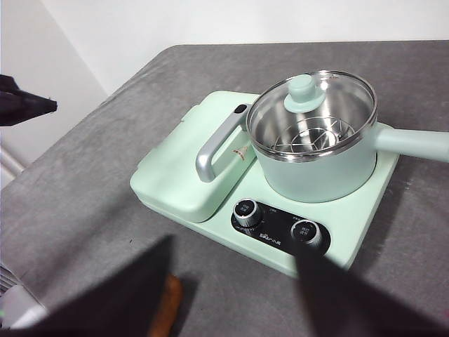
1. Left or right: which way must the jaws travel to line up with the lid seen at (316,114)?
[1] right [2] left
1
2. How far should I advance the hand so its fingertips are level with the lid seen at (316,114)?
[1] 16.8 inches [2] 11.2 inches
2
